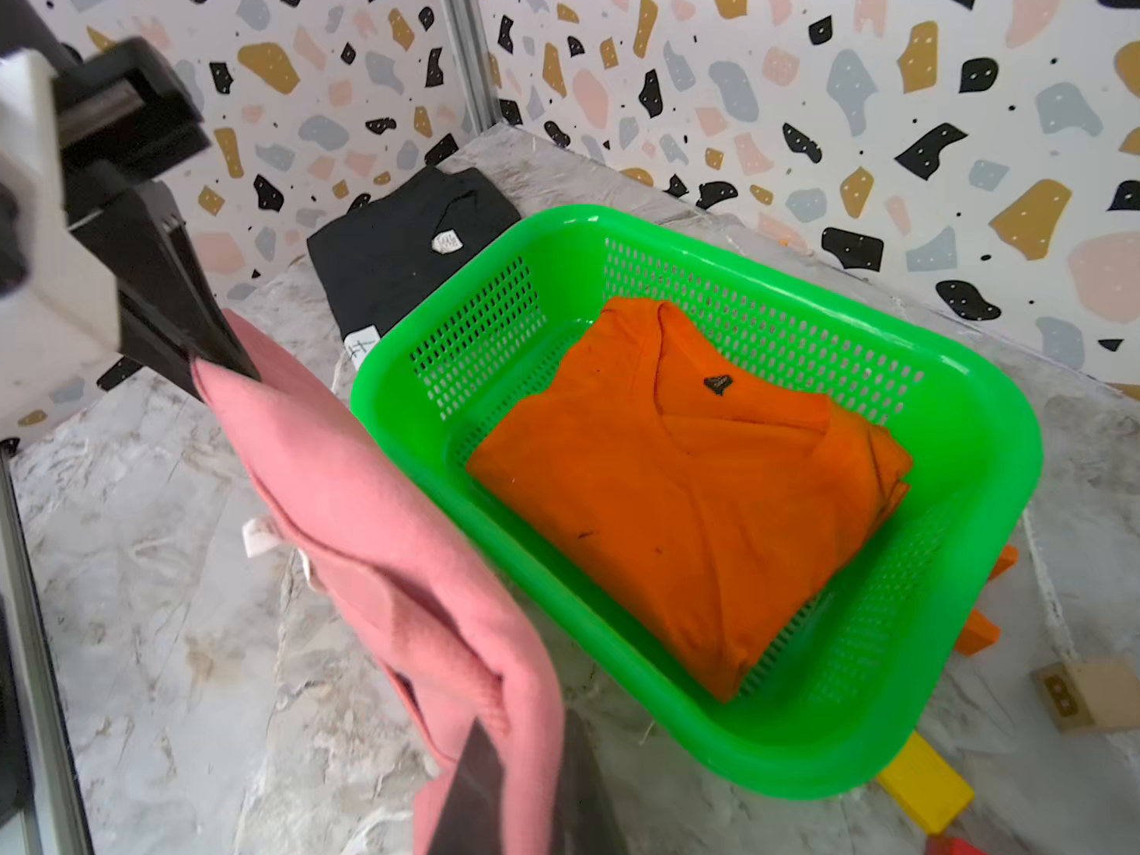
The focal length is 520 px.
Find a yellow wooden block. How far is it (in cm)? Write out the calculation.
Location: (920, 780)
Opposite edges: (902, 808), (946, 763)
Size in pixels = √((946 − 902)² + (808 − 763)²) = 63 px
True size ≈ 3.2 cm
Distance from the camera = focal length × true size / size in pixels = 520 × 3.2 / 63 = 26.4 cm
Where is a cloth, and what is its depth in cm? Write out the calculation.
Location: (707, 486)
Opposite edges: (568, 353), (823, 584)
Size in pixels = √((823 − 568)² + (584 − 353)²) = 344 px
True size ≈ 23.4 cm
Distance from the camera = focal length × true size / size in pixels = 520 × 23.4 / 344 = 35.4 cm
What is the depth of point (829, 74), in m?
0.417
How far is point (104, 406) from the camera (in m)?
0.571
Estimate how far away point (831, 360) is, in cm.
34.9
